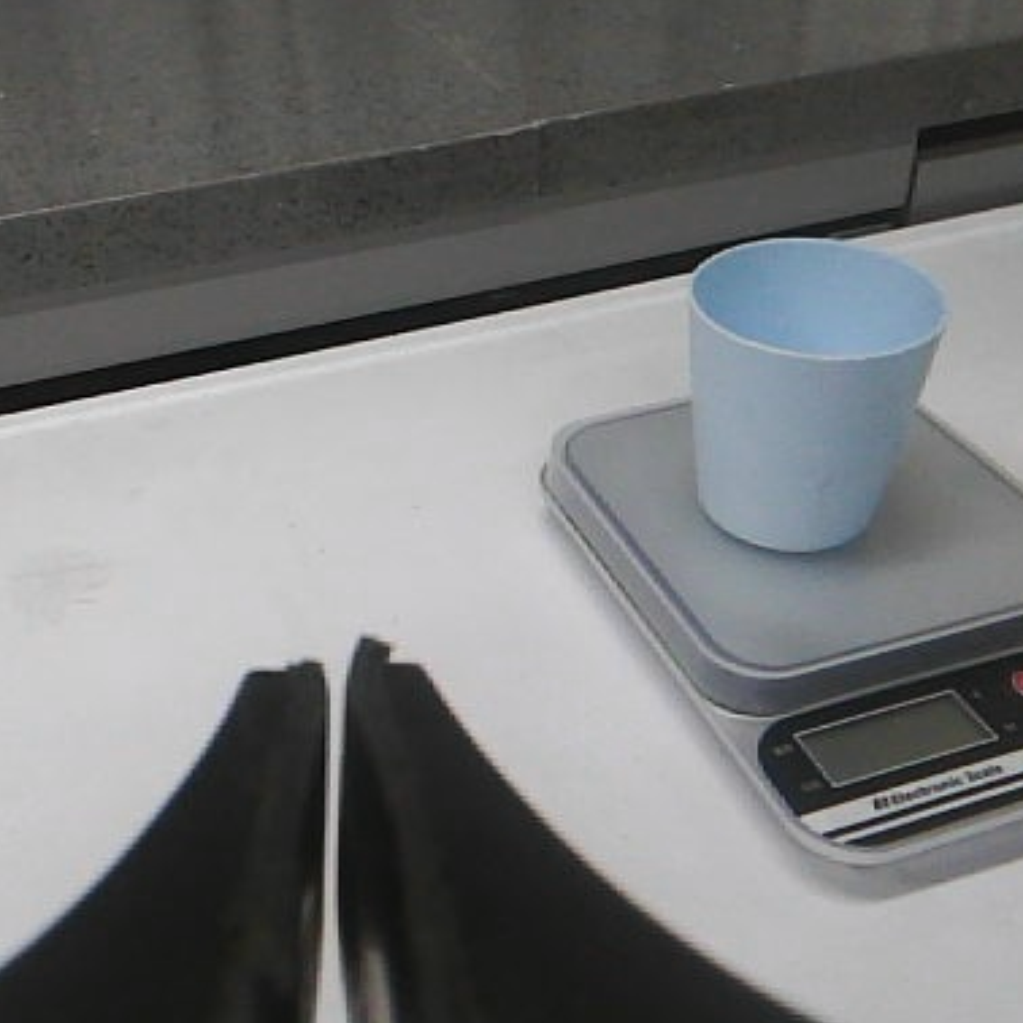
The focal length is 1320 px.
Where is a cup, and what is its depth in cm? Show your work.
Location: (815, 331)
Endpoints: (818, 239), (818, 548)
Span in the image = 548 − 239 = 309 px
True span ≈ 10.1 cm
Depth = focal length × true span ÷ span in the image = 1320 × 10.1 ÷ 309 = 43.1 cm
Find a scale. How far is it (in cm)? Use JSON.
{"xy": [929, 683], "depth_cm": 40.9}
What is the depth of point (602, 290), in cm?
68.5
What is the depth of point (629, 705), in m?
0.437
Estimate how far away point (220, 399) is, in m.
0.610
